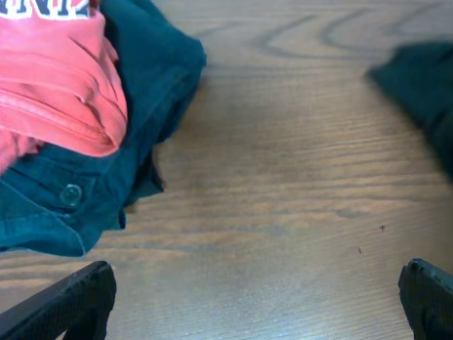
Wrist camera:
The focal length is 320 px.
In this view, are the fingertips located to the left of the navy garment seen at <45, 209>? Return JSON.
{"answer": false}
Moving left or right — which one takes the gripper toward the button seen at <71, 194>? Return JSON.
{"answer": "left"}
